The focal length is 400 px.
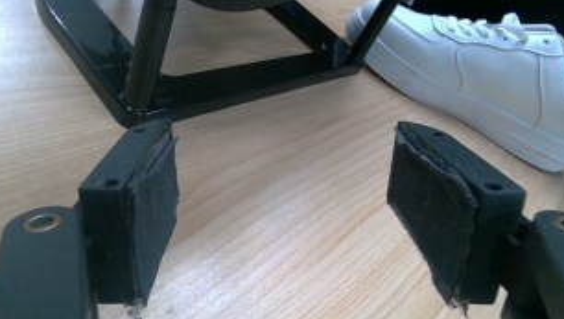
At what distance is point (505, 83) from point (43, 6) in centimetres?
40.6

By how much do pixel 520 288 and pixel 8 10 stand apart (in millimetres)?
316

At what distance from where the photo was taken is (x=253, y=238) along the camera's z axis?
8.54 inches

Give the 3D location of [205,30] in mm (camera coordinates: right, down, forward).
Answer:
(-67, -112, 345)

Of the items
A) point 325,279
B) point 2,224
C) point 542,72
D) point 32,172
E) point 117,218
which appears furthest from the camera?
point 542,72

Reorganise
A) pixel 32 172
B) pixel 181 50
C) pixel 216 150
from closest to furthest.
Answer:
1. pixel 32 172
2. pixel 216 150
3. pixel 181 50

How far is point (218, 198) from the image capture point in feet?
0.740

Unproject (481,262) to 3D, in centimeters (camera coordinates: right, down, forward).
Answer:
(4.0, 2.1, 8.2)

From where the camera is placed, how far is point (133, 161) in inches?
3.28

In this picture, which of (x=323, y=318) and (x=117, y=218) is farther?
(x=323, y=318)

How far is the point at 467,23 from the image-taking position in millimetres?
406

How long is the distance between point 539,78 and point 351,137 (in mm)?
208

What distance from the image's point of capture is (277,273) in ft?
0.683

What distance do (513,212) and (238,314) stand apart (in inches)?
5.45

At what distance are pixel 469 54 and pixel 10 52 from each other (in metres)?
0.383

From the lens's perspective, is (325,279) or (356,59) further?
(356,59)

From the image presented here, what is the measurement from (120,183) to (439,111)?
41.4 centimetres

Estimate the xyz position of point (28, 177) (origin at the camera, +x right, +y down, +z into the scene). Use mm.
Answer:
(-121, 9, 183)

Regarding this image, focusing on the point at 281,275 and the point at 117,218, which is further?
the point at 281,275

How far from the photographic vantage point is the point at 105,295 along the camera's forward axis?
8.0 cm

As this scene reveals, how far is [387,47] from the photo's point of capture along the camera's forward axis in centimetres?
40.7

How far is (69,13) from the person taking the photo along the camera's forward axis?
262mm

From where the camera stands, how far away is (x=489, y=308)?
0.259 m
